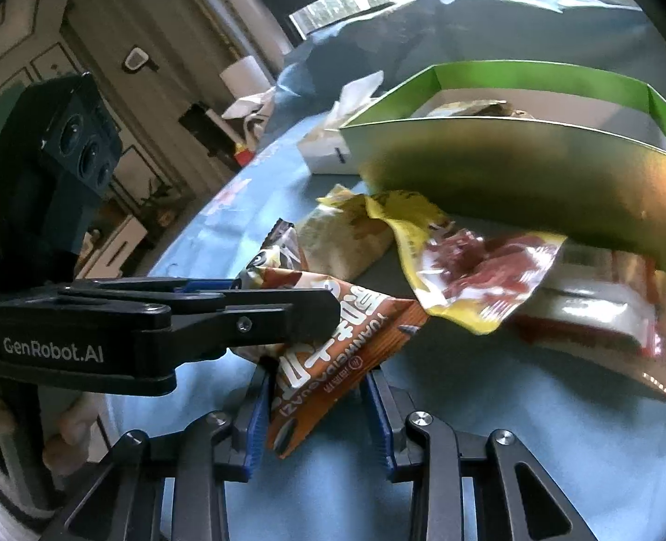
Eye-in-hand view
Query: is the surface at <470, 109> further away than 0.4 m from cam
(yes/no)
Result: No
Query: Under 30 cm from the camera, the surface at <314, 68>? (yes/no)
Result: No
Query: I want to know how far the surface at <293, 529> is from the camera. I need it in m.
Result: 0.082 m
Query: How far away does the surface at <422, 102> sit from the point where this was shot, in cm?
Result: 25.7 cm
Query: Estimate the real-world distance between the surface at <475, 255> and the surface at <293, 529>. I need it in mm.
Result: 141 mm
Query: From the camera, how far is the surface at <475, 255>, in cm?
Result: 11.2 cm
